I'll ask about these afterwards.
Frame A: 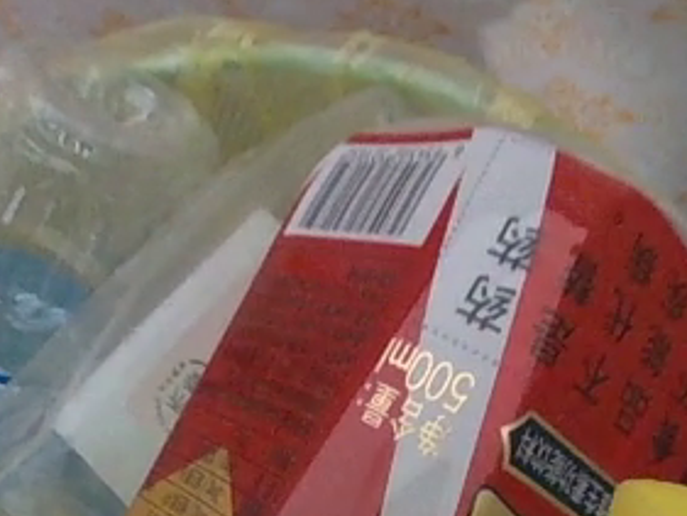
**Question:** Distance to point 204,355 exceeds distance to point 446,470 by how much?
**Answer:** Roughly 0.076 m.

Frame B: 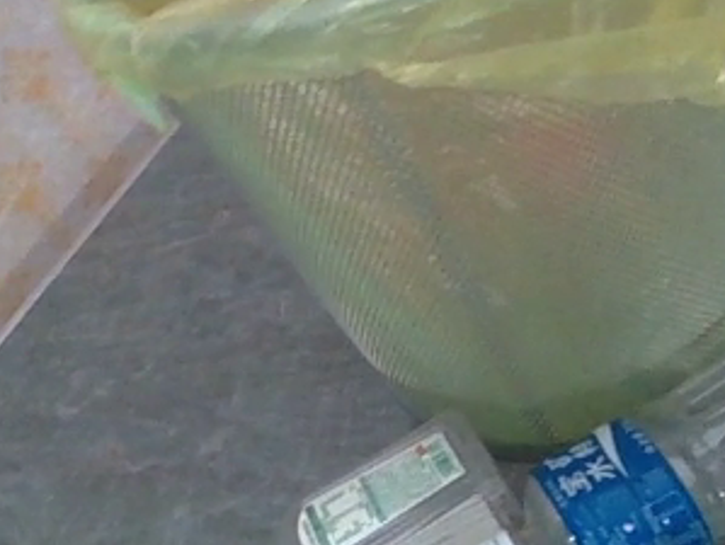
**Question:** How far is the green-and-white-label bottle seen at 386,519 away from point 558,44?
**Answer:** About 0.224 m.

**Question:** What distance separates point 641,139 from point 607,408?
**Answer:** Roughly 0.146 m.

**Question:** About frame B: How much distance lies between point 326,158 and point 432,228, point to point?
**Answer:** Straight line: 0.048 m.

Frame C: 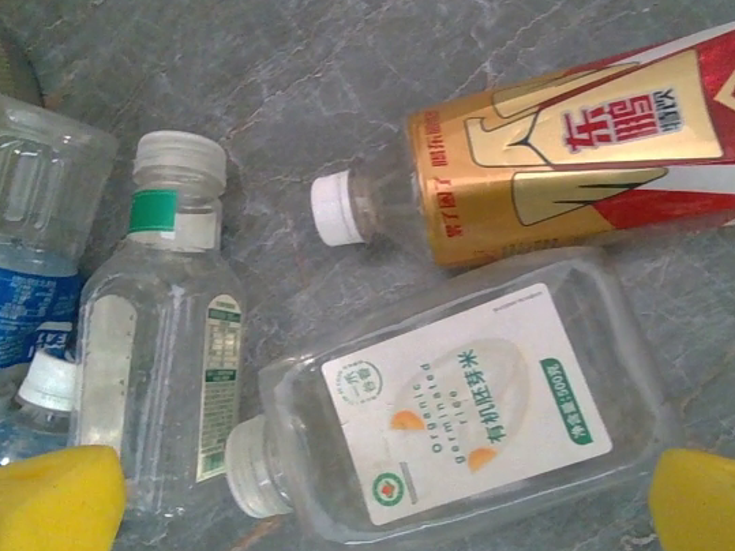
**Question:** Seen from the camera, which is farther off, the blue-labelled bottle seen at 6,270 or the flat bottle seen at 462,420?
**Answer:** The blue-labelled bottle is further away.

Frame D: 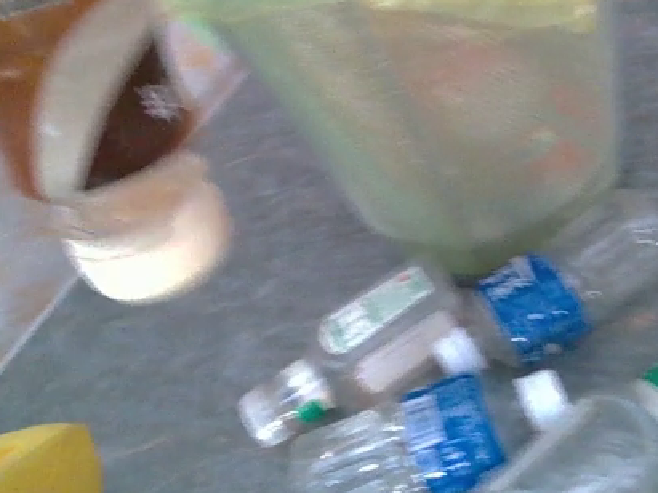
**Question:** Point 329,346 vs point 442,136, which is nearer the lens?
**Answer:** Point 442,136 is nearer the lens.

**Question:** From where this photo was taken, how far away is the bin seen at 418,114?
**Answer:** About 0.322 m from the camera.

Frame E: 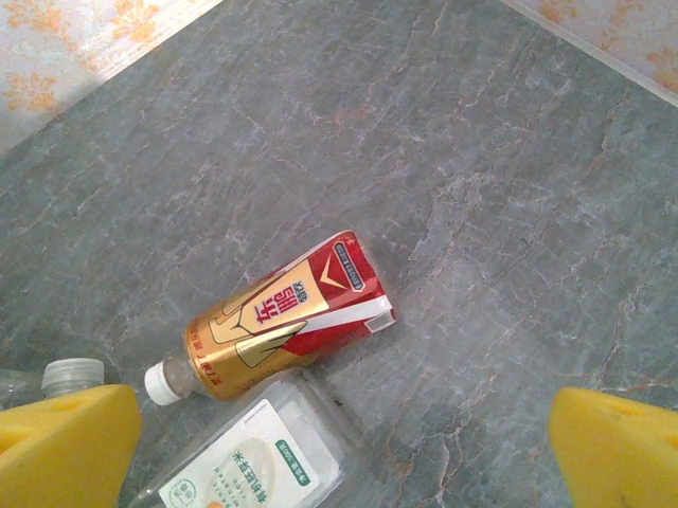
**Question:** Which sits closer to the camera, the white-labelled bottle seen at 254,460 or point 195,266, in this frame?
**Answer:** The white-labelled bottle seen at 254,460 is nearer.

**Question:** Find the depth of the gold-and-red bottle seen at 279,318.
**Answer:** I'd say 0.266 m.

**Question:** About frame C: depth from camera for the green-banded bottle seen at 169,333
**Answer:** About 0.213 m.

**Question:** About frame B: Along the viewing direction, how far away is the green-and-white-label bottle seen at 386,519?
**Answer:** Its depth is about 0.404 m.

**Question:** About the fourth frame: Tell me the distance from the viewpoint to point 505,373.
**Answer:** I'd say 0.376 m.

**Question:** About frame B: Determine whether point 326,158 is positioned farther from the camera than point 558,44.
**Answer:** yes

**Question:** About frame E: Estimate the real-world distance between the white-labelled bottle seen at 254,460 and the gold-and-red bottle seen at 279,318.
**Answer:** Straight line: 0.086 m.

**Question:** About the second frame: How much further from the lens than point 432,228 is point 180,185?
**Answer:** Estimated 0.402 m.

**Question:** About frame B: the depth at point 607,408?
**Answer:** The camera is 0.421 m from point 607,408.

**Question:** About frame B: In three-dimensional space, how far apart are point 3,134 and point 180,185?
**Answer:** Around 0.160 m, point to point.

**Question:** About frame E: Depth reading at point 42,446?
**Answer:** Looks like 0.066 m.

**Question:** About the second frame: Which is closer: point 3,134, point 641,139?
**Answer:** Point 641,139 is nearer the lens.

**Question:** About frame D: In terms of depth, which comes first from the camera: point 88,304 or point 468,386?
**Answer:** Point 468,386 is closest.

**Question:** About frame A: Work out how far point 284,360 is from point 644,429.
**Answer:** approx 0.049 m

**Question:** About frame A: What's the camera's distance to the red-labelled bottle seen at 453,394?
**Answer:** Approximately 0.120 m.

